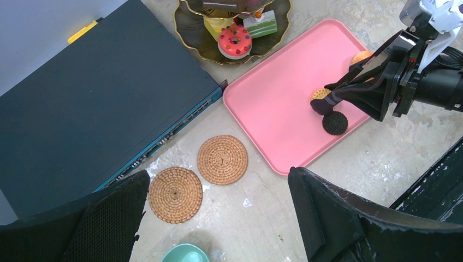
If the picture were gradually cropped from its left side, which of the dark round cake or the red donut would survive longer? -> the dark round cake
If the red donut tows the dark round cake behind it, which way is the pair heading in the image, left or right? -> left
